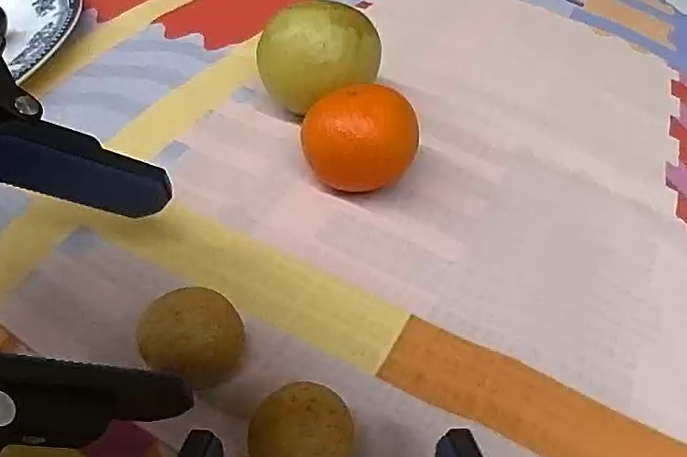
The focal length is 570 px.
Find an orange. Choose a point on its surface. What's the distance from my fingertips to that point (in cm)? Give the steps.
Where the fingertips would meet: pixel (333, 448), depth ≈ 12.9 cm
Orange: pixel (358, 134), depth ≈ 18.0 cm
Forward = object depth - fingertip depth = 18.0 - 12.9 = 5.1 cm
Right of the fingertips ≈ 0.8 cm
Down from the fingertips ≈ -8.8 cm
Distance = sqrt(forward^2 + right^2 + down^2) = sqrt(5.1^2 + 0.8^2 + (-8.8)^2) = 10.2 cm
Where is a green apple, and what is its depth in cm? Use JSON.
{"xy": [317, 48], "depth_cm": 19.6}
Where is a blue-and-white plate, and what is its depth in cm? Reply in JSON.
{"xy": [42, 5], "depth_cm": 27.8}
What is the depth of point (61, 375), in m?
0.103
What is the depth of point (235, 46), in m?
0.264
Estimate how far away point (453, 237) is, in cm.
19.3
